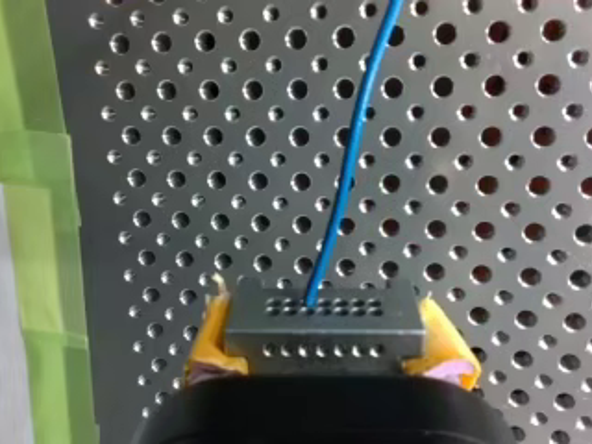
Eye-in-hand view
Question: Work out how far the spot at pixel (361,248) is from the camera's viewpoint.
Answer: ~25.3 cm

Question: Work out how far the spot at pixel (511,82) is from the camera's viewpoint.
Answer: ~21.9 cm

Question: Work out how far the spot at pixel (365,361) is from the camera's viewpoint.
Answer: ~11.1 cm

Question: Work out how far the spot at pixel (437,134) is from the camera's viewpoint.
Answer: ~23.5 cm

Question: Work out how far the spot at pixel (110,339) is from the camera's viewpoint.
Answer: ~29.9 cm

Question: Work out how far the spot at pixel (428,322) is from the camera's viewpoint.
Answer: ~12.0 cm

Question: From this vantage point, how far off is the spot at pixel (391,393)?
Answer: ~7.8 cm

